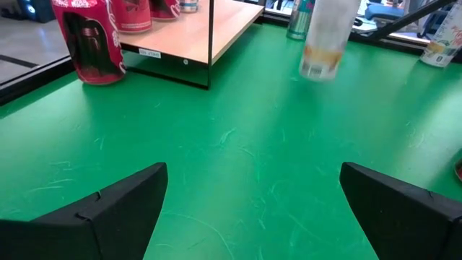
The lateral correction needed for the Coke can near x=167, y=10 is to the left.
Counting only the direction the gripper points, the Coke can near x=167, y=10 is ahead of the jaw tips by 15 in.
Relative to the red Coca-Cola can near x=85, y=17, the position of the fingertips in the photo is lower.
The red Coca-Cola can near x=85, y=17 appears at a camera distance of 11 in.
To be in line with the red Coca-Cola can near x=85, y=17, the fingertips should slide 7 in left.
